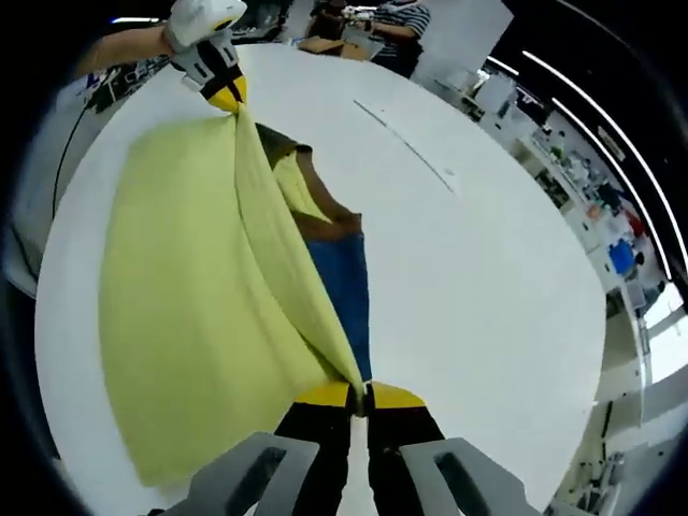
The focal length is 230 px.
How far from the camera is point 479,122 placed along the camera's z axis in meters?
1.58

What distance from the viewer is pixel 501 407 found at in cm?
12.9

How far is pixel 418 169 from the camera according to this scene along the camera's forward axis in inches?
10.55

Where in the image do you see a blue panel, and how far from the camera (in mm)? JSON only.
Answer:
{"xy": [342, 282], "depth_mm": 148}

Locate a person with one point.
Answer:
[396,27]

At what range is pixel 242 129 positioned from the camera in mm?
182

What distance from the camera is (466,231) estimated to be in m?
0.22

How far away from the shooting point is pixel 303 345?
0.383 ft

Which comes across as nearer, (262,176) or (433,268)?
(262,176)

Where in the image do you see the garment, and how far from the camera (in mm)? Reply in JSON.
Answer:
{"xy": [183, 290], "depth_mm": 107}

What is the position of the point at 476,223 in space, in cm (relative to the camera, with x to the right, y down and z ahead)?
(14.6, -6.3, 24.2)

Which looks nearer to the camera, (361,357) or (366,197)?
(361,357)

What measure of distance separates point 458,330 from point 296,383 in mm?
118

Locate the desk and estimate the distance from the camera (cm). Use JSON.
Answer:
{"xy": [484, 290], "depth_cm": 18.2}

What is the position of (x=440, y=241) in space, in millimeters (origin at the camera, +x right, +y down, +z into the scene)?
(79, -31, 201)

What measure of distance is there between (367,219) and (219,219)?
0.12m

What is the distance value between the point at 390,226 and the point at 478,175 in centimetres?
26.8

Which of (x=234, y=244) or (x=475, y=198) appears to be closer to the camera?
(x=234, y=244)

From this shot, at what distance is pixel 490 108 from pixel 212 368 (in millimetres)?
2571

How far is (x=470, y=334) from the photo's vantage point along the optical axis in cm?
15.4

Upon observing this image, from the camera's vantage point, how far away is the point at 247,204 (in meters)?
0.15
